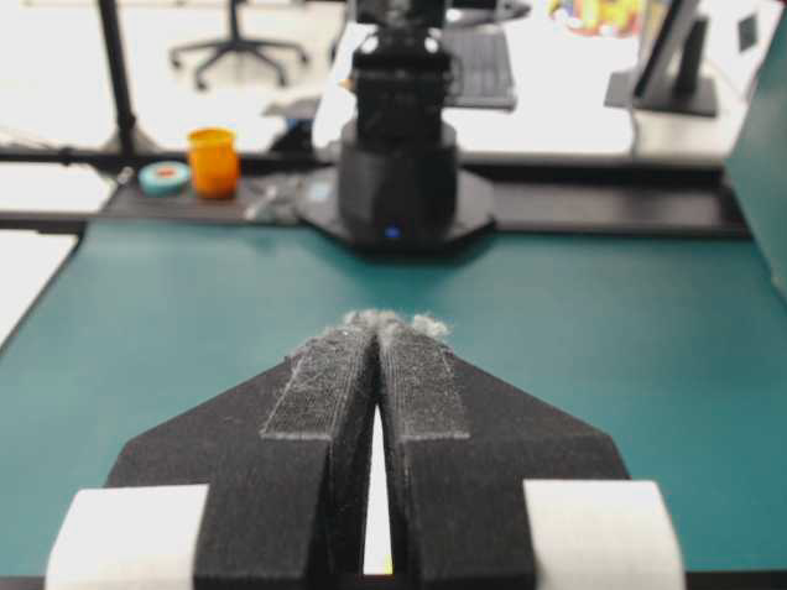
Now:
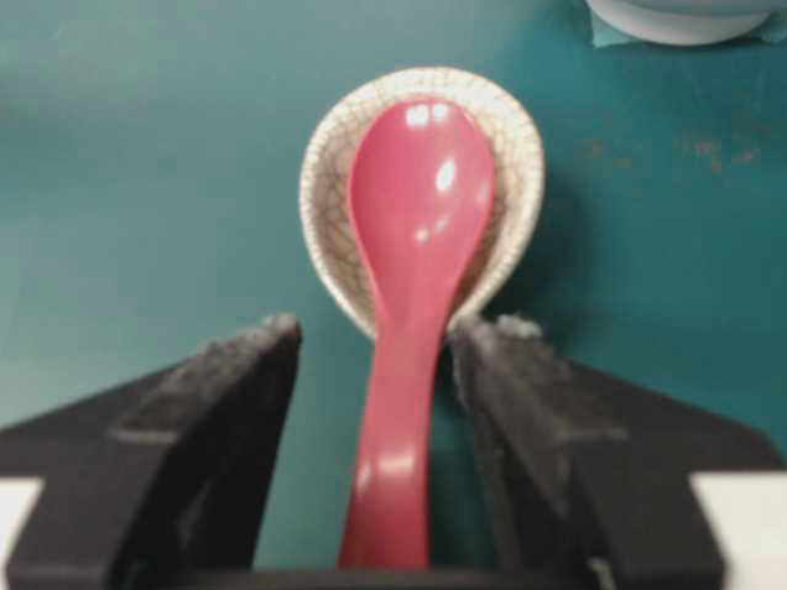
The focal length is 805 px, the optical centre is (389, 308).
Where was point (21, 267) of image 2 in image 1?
out of view
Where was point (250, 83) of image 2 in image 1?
out of view
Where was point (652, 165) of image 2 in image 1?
out of view
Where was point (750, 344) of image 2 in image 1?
out of view
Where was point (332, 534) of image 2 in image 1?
out of view
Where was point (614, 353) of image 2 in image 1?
out of view
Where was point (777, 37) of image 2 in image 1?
out of view
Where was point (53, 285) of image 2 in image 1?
out of view
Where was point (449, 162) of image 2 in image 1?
out of view
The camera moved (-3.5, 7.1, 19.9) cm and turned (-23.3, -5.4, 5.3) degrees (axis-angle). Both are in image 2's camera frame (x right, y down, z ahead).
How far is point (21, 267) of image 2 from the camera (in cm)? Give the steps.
Same point in image 1: out of view, so can't triangulate
Estimated depth ≈ 23.4 cm
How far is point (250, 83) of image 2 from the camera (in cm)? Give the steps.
Same point in image 1: out of view, so can't triangulate
Estimated depth ≈ 27.3 cm
